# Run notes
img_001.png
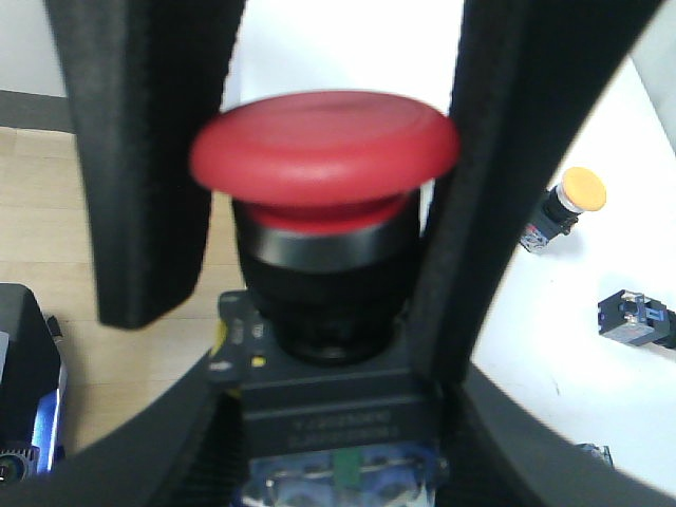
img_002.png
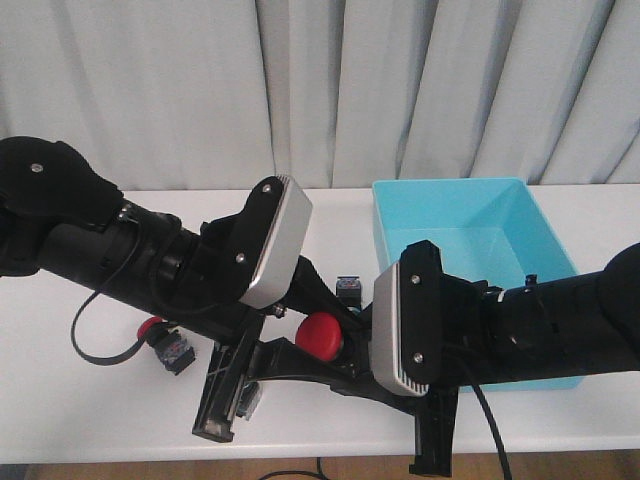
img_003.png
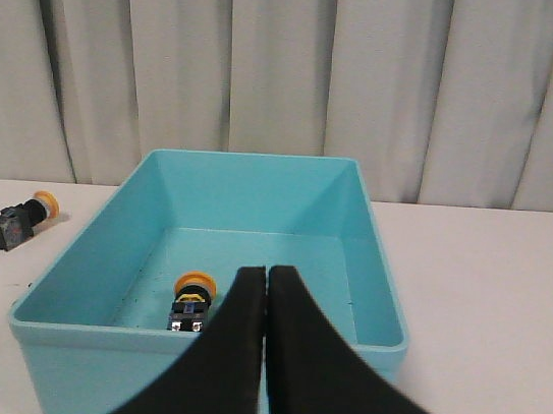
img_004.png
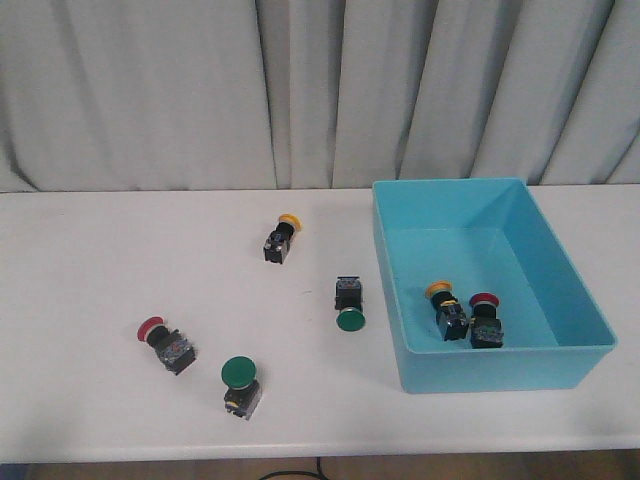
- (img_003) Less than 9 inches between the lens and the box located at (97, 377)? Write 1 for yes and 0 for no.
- 0
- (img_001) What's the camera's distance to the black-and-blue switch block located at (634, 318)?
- 16.3 inches.
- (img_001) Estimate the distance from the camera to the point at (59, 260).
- 42.2 inches.
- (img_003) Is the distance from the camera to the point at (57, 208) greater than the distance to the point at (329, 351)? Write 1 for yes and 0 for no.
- 1
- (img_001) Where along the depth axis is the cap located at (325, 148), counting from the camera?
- 2.5 inches.
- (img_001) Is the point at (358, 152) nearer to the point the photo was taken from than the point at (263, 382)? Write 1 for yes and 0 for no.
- 1
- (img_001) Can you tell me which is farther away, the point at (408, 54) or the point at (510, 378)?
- The point at (408, 54).
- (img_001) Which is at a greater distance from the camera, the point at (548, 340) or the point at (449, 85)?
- The point at (449, 85).
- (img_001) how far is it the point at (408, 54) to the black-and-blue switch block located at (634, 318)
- 12.1 inches.
